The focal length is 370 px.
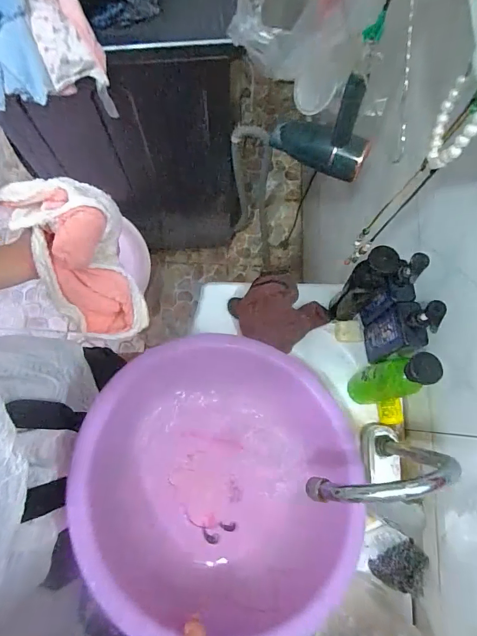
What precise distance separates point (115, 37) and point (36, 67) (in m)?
0.16

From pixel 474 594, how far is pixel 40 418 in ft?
1.75

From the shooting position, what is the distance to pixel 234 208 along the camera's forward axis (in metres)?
1.18

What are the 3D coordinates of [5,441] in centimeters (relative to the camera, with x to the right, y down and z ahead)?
(-18.6, 10.0, 28.3)

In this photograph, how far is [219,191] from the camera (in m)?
1.13

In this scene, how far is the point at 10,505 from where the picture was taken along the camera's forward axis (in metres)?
0.29

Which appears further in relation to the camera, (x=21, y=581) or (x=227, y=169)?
(x=227, y=169)

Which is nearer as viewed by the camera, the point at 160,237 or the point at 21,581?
the point at 21,581

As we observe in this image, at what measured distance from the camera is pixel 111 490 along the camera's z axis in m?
0.44

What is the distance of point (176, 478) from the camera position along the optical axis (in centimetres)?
50.1

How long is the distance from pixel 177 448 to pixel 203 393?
89mm

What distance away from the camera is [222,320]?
64.6cm

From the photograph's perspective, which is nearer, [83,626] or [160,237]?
[83,626]

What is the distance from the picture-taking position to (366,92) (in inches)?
23.93

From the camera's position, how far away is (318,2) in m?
0.56

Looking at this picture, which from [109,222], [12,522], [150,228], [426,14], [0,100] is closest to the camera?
[12,522]

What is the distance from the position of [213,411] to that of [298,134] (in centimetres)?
51.8

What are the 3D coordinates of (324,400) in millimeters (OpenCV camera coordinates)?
(123, 122, 535)

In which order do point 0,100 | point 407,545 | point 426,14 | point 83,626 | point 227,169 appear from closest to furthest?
point 83,626, point 407,545, point 426,14, point 0,100, point 227,169

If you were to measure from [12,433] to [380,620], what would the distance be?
492mm

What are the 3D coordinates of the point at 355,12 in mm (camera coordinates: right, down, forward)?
(153, -400, 511)

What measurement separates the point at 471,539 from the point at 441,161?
42.7 cm

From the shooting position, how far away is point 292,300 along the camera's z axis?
0.62 metres
